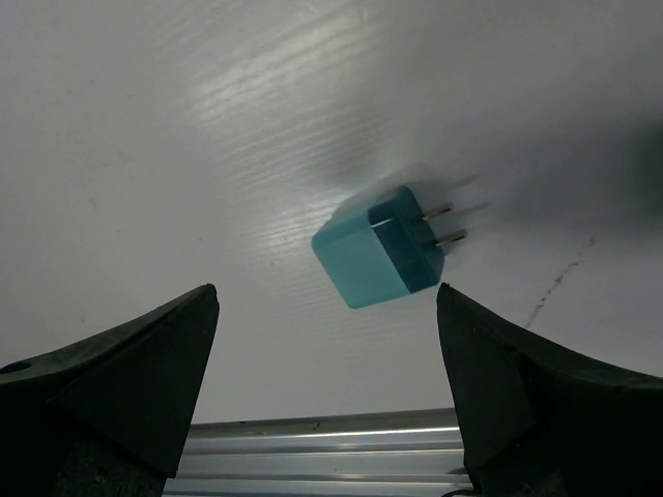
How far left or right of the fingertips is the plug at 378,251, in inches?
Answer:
0.8 in to the right
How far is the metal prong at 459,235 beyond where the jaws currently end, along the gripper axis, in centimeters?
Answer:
about 3.9 cm
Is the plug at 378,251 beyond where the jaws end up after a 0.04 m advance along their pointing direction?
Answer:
no
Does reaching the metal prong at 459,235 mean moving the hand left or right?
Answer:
right
